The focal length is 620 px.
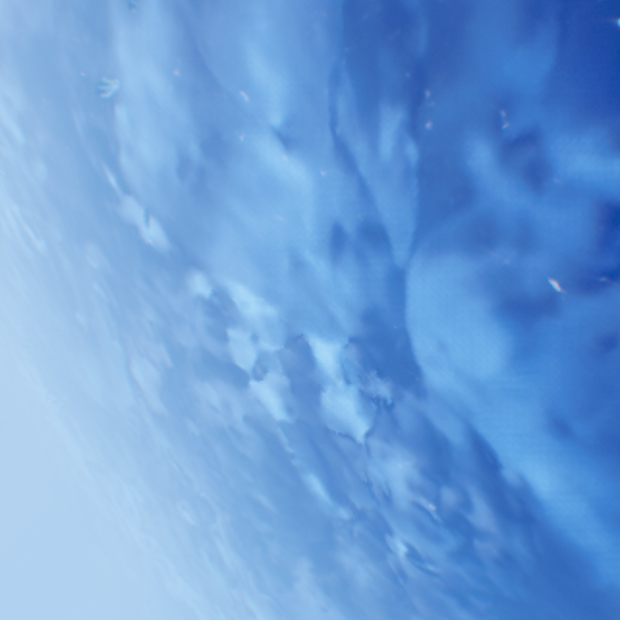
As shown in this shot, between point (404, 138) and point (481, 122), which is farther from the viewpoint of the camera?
point (404, 138)

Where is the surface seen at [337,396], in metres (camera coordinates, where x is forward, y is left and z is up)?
(13.80, -0.64, -2.00)

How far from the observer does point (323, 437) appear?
15.2m

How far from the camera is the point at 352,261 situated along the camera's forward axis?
37.3ft

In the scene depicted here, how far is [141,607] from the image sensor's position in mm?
72104

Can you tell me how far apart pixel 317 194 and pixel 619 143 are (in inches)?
224

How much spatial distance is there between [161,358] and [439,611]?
1369 cm

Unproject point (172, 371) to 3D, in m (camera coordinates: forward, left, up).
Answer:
(22.79, 4.96, -2.35)

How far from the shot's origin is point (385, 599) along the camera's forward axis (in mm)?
16135

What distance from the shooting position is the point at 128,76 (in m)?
15.7

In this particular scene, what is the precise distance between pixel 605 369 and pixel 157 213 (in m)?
13.2

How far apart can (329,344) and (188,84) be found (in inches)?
243

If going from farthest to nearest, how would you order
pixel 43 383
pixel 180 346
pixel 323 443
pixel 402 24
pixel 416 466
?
pixel 43 383 → pixel 180 346 → pixel 323 443 → pixel 416 466 → pixel 402 24

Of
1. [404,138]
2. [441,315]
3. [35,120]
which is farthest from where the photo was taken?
[35,120]

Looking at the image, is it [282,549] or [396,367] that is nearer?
[396,367]

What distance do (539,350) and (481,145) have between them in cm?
291

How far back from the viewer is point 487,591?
12009 millimetres

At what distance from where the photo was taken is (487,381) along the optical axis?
31.8 ft

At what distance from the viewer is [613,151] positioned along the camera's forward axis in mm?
6765

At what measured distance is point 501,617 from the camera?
12.0 metres

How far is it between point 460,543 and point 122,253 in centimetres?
1497

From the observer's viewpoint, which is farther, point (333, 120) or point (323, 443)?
point (323, 443)

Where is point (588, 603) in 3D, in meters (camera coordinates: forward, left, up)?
(9.74, -4.70, -4.96)
